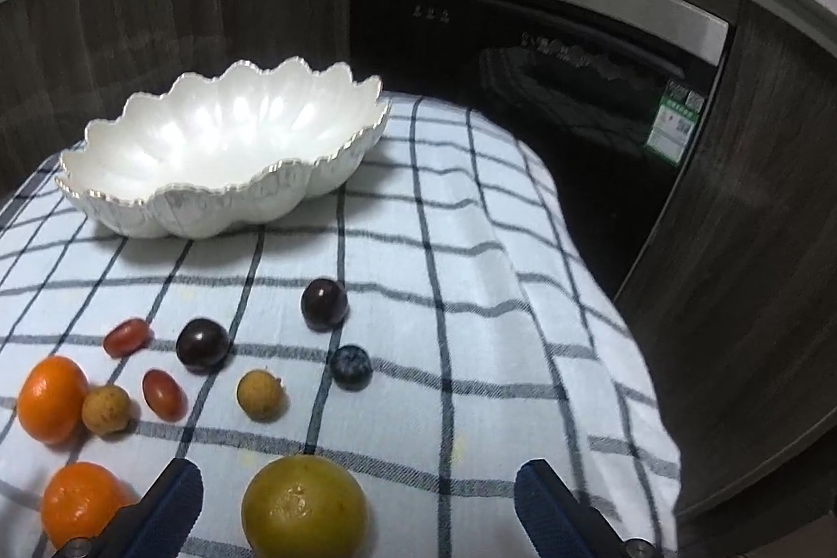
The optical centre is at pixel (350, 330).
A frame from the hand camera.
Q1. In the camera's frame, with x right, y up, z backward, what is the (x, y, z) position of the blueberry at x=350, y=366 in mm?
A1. (-3, -12, -199)

